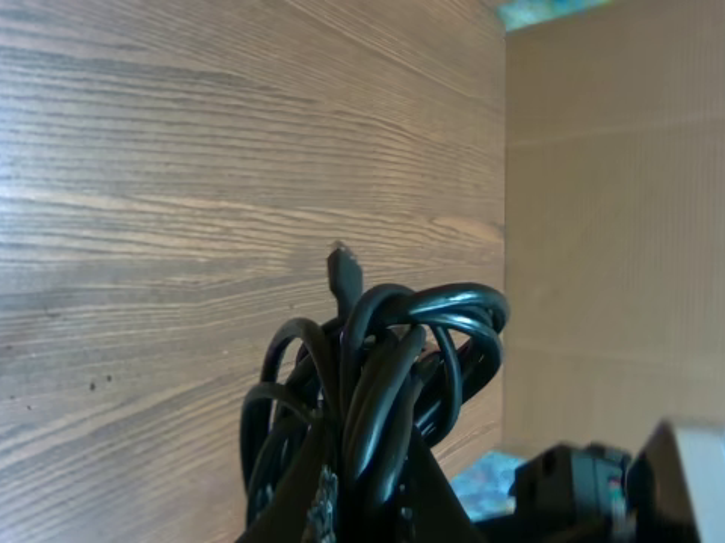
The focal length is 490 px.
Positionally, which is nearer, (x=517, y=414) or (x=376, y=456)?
(x=376, y=456)

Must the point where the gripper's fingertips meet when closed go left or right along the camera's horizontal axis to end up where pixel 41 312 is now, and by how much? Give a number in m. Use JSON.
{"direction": "left", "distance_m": 0.228}

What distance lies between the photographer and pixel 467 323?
11.9cm

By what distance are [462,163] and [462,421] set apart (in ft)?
1.422

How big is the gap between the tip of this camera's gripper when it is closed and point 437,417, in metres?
0.041

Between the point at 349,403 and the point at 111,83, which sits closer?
the point at 349,403

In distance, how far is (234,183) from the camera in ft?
1.541

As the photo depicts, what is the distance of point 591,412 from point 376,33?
0.707m

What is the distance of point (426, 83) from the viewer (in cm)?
71.2

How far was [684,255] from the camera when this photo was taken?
0.745 metres

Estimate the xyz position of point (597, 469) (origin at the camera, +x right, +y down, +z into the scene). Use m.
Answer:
(0.076, 0.064, 0.156)

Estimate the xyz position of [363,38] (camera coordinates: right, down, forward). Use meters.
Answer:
(0.001, -0.288, 0.604)

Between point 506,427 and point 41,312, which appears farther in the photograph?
point 506,427

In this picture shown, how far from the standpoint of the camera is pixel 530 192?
0.898 metres

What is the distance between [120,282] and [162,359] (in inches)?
2.95

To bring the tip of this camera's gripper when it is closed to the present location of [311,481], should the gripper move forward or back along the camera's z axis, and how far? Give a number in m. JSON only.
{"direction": "back", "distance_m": 0.027}

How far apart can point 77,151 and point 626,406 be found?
0.852 m

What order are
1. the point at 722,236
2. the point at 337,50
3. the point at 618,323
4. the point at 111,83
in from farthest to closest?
the point at 618,323, the point at 722,236, the point at 337,50, the point at 111,83

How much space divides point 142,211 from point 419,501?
0.395 metres

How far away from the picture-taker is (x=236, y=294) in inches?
18.69

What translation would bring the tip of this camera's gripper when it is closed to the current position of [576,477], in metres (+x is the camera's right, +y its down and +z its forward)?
(0.066, 0.031, 0.056)

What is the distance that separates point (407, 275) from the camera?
0.689m

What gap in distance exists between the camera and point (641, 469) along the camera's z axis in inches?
5.16

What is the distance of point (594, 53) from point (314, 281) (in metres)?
0.647

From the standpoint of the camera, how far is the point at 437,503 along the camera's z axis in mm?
63

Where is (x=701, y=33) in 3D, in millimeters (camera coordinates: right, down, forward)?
(511, -359, 720)

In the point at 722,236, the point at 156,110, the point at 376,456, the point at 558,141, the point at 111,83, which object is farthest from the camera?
the point at 558,141
